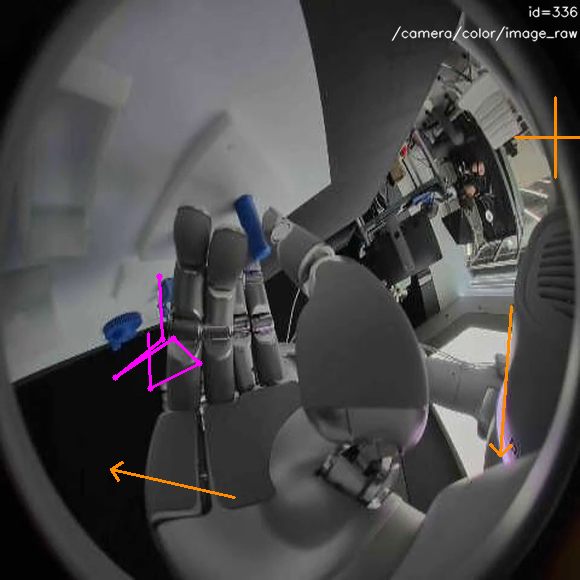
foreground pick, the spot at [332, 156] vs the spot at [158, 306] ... spot at [332, 156]
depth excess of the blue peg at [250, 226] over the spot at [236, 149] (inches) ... 1.3
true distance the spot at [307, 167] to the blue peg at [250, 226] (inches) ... 3.0
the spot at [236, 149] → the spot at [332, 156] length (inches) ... 4.4
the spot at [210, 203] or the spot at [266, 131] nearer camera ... spot at [266, 131]
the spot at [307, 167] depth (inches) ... 5.5
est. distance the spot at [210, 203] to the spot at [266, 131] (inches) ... 2.3
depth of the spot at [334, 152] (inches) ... 5.6
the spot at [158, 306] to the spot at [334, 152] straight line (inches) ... 10.2
